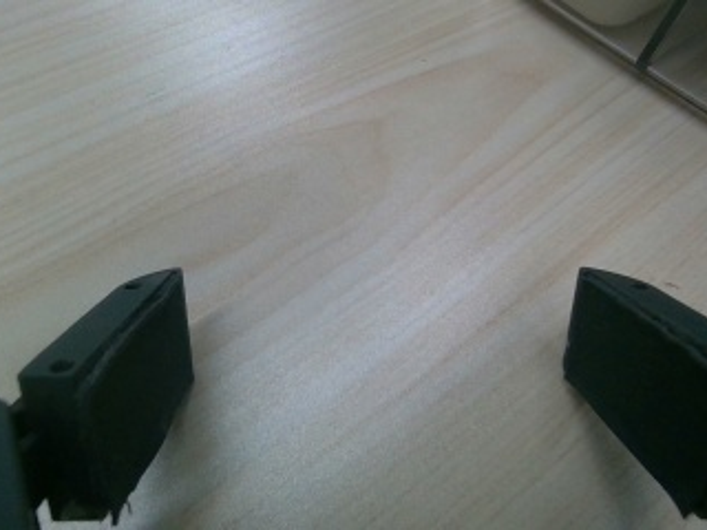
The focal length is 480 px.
Tell me the distance between the camera and the point at (451, 458). I'd say 9.6 centimeters.
Looking at this photo, what's the depth of the point at (127, 345)? Looks like 6.7 centimeters.
Could you estimate how far the point at (365, 427) is from the camera? It's roughly 9.8 centimeters from the lens.
quick check: the point at (239, 312) or the point at (162, 429) closer to cam? The point at (162, 429) is nearer.
Under 20 centimeters from the camera, the point at (496, 489)? True or false? True
The point at (365, 427) from the point at (162, 429), distance? About 4.0 centimeters, straight-line.
